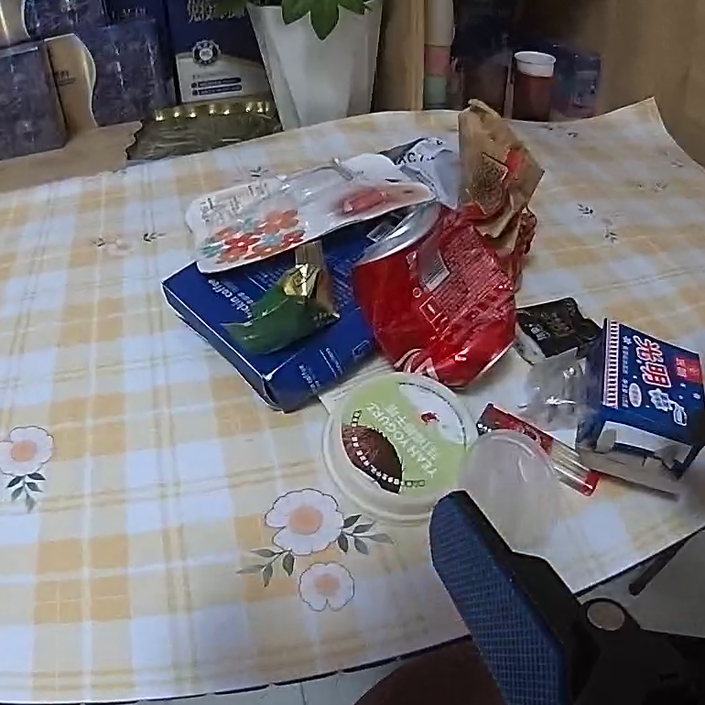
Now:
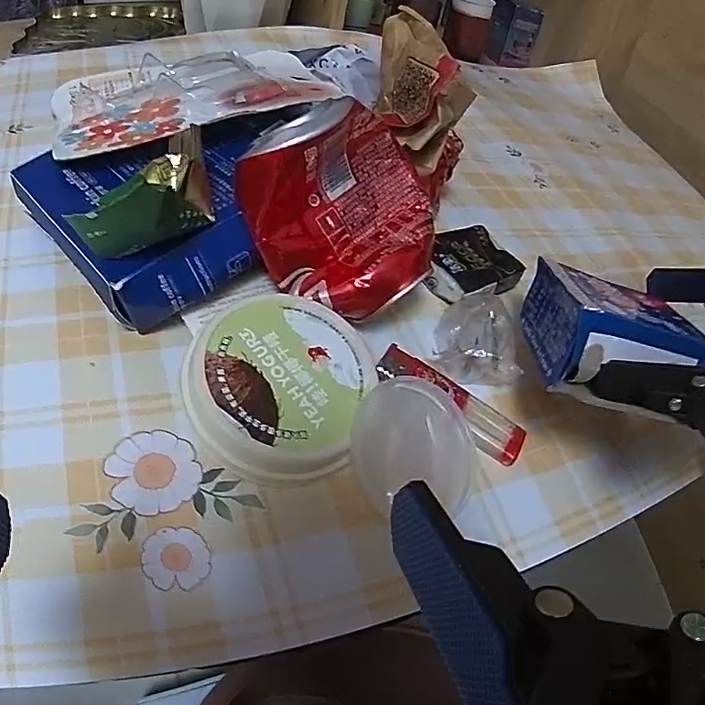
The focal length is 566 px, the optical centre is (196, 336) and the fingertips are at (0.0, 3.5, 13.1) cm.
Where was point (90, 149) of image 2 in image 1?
[230, 262]
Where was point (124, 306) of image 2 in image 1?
[273, 392]
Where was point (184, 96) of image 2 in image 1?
[301, 209]
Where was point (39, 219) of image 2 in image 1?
[194, 324]
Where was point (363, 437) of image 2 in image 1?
[468, 481]
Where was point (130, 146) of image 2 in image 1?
[263, 258]
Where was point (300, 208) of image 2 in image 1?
[407, 300]
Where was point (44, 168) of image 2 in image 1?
[192, 279]
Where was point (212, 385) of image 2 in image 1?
[349, 450]
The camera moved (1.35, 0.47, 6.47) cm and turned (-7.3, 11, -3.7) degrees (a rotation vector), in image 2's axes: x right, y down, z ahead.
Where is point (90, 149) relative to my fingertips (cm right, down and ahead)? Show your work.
Match in image 1: (230, 262)
Lens distortion: too large to triangulate
Depth ≈ 28.0 cm
Right of the camera ≈ -5.5 cm
Down from the camera ≈ -9.7 cm
Offset = (right, down, depth) - fingertips = (-5.5, -9.7, 28.0) - (0.0, 3.5, 13.1) = (-5.5, -13.2, 14.9) cm
Between the fingers? no
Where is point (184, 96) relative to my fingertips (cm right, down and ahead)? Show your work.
Match in image 1: (301, 209)
Lens distortion: too large to triangulate
Depth ≈ 30.2 cm
Right of the camera ≈ -0.7 cm
Down from the camera ≈ -13.7 cm
Offset = (right, down, depth) - fingertips = (-0.7, -13.7, 30.2) - (0.0, 3.5, 13.1) = (-0.7, -17.2, 17.1) cm
Between the fingers? no
